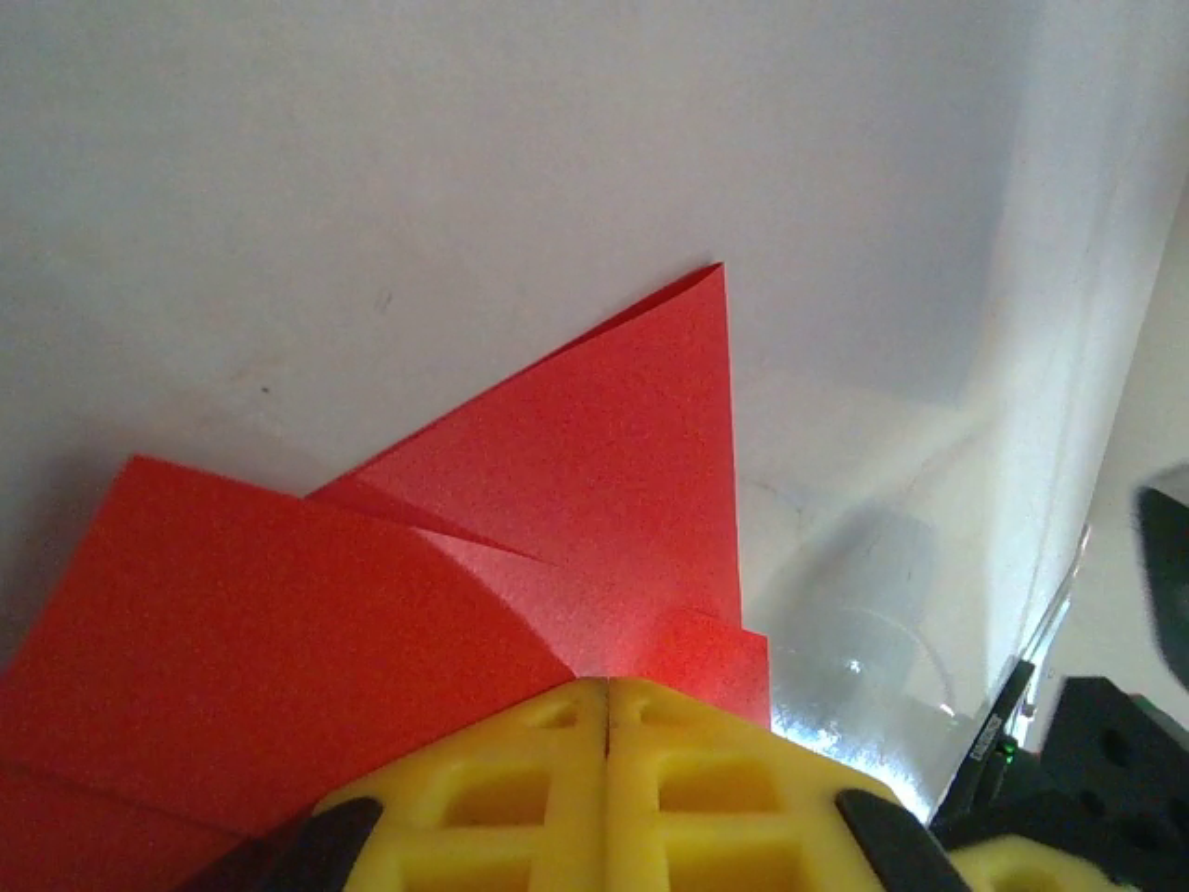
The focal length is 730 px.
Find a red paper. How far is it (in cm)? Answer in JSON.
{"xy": [242, 645], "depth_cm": 5.6}
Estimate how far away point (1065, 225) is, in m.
0.235
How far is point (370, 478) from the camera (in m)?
0.061
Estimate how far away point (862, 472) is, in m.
0.149
